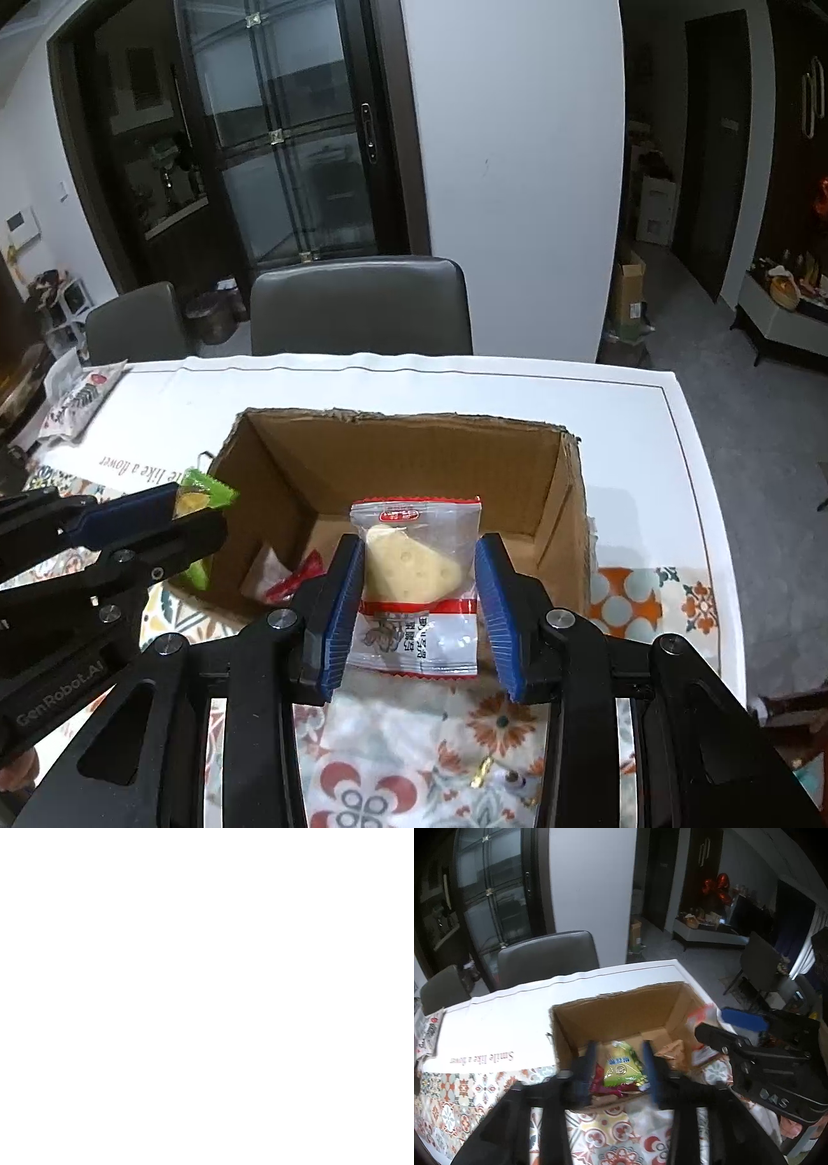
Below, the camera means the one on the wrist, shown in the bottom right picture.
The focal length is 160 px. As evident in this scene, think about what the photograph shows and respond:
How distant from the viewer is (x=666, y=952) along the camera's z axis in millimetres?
2058

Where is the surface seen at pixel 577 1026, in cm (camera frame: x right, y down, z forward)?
(-7.1, 3.8, 26.4)

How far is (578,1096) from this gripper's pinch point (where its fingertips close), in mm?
61

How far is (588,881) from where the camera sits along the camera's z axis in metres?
0.847

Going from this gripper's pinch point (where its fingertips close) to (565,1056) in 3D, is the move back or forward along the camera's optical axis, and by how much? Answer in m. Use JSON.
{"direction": "forward", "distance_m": 0.095}

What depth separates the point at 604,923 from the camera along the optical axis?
1.147 metres

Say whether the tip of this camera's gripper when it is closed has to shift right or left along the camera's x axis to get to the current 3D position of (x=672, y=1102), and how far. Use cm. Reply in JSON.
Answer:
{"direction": "right", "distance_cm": 2.7}

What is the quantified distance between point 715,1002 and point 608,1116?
162.9 centimetres

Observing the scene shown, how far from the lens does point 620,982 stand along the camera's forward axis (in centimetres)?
49.1

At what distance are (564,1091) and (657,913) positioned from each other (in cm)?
312.9

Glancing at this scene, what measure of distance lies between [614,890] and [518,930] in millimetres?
828

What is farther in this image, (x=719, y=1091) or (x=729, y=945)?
(x=729, y=945)

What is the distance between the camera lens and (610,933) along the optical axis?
4.067 feet

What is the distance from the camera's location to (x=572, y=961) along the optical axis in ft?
1.713

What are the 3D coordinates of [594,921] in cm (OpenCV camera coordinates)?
(-19.5, -64.1, 110.6)

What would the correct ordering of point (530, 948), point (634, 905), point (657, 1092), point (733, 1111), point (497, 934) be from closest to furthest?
point (733, 1111) < point (657, 1092) < point (530, 948) < point (497, 934) < point (634, 905)

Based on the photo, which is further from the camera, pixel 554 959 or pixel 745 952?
pixel 745 952

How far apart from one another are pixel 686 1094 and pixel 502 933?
4.905 ft

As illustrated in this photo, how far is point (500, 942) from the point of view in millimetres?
1012

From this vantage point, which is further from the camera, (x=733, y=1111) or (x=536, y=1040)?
(x=536, y=1040)

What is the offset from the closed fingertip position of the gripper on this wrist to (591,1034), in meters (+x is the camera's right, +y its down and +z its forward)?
(-0.052, 0.023, 0.168)

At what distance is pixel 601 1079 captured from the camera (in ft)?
0.853

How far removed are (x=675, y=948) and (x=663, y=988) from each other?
219.7 cm

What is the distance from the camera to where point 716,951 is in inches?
89.89

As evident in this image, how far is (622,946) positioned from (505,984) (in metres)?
1.102

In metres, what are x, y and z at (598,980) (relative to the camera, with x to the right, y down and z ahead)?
(-0.063, -0.074, 0.492)

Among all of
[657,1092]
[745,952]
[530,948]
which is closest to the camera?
[657,1092]
